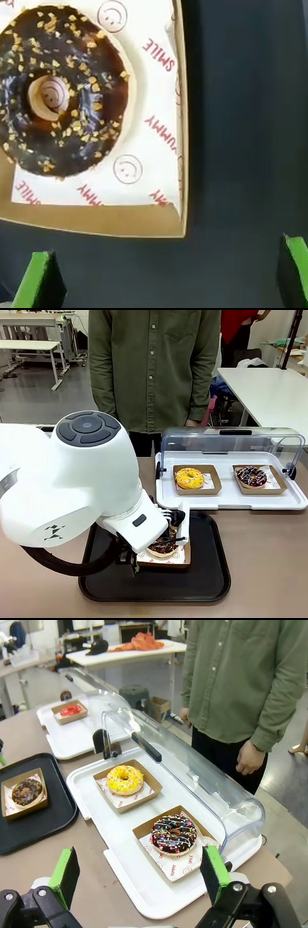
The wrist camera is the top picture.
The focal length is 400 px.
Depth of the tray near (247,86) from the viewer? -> 211 millimeters.
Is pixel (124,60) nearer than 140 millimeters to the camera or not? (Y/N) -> N.
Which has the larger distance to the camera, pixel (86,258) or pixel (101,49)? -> Pixel (86,258).
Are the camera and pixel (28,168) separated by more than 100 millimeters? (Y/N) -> Y.
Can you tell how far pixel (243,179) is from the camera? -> 228 millimeters.
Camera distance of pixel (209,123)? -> 223 millimeters.
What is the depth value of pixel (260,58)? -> 205 millimeters.
